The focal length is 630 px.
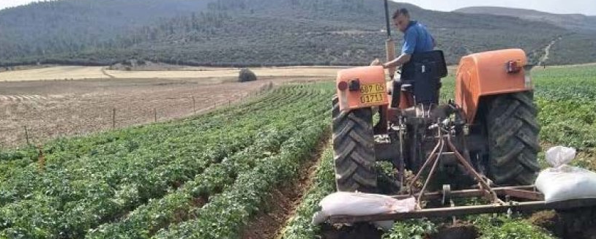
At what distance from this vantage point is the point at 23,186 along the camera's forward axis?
12.9 meters

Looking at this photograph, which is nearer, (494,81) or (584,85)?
(494,81)

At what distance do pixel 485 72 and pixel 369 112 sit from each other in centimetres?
163

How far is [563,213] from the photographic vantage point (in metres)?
7.41

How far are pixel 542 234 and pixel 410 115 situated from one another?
2832mm

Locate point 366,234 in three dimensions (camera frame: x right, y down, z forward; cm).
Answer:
(82, 138, 751)

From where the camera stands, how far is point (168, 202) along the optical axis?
10.0 m

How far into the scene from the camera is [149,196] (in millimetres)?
11810

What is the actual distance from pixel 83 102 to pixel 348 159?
44120 millimetres

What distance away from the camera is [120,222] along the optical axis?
8.59m

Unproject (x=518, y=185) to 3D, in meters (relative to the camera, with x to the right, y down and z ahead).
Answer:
(2.98, 0.89, 8.51)

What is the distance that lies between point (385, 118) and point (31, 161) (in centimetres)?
1324

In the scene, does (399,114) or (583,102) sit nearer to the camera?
(399,114)

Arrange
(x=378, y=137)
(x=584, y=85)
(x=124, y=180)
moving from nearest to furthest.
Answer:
(x=378, y=137) → (x=124, y=180) → (x=584, y=85)

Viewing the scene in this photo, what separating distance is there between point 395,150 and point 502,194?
1837mm

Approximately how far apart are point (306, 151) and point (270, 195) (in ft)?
16.2

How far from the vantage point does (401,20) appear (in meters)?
8.83

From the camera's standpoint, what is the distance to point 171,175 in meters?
13.0

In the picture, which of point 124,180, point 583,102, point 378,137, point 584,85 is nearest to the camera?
point 378,137

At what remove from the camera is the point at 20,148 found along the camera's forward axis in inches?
876

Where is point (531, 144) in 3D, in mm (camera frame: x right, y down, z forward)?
(3071, 327, 8250)

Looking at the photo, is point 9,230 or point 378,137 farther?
point 378,137

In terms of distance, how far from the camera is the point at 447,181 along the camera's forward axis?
9.67 m
